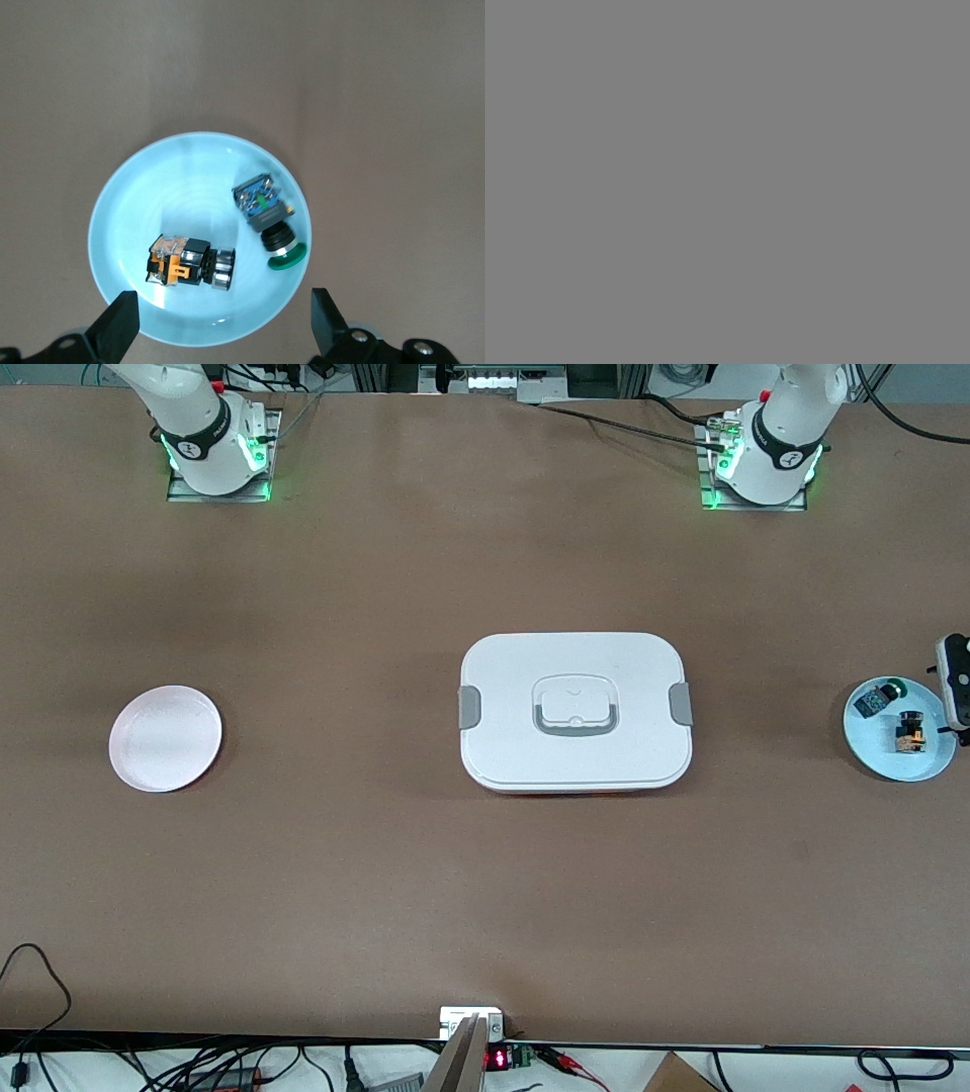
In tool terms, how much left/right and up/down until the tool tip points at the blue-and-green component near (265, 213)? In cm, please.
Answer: Right: 2.7 centimetres, then up: 3.3 centimetres
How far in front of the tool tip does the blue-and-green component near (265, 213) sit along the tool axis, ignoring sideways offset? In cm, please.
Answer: 7.7 centimetres
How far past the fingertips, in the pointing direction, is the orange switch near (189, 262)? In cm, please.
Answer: 6.1 centimetres
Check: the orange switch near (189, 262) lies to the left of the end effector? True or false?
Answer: True
